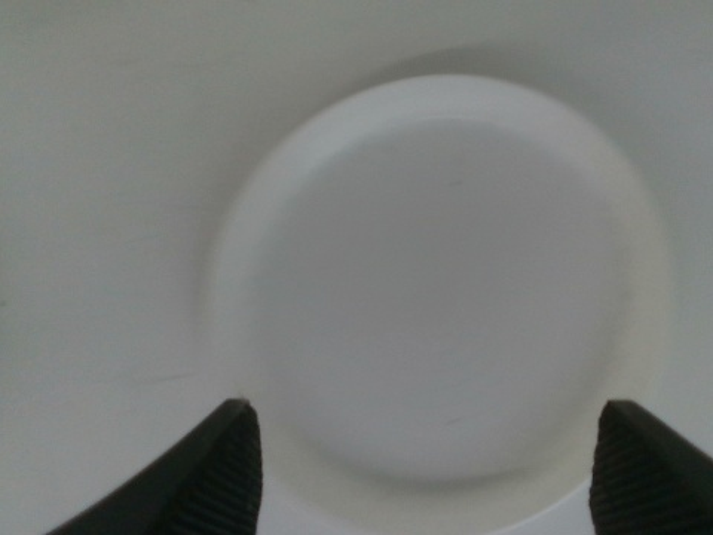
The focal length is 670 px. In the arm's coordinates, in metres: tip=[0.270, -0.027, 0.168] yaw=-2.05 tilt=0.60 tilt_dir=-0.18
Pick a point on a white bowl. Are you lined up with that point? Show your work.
White bowl: pixel (437, 275)
Spot straight below the gripper: (489, 428)
Gap right in the picture: about -0.020 m
Gap up in the picture: about 0.065 m
Picture right, in the arm's axes = (cos(yaw), sin(yaw)) = (cos(-2.05), sin(-2.05)) = (-0.461, -0.887)
Picture up, in the arm's axes = (-sin(yaw), cos(yaw)) = (0.887, -0.461)
Move = gap right * picture right + gap up * picture up = -0.020 * (-0.461, -0.887) + 0.065 * (0.887, -0.461) = (0.067, -0.012) m
Target = tip + move = (0.270, -0.027) + (0.067, -0.012) = (0.337, -0.039) m
Length of the move = sqrt(0.067^2 + (-0.012)^2) = 0.068 m
Lined up (within 0.02 m)? 0.068 >= 0.02, so no
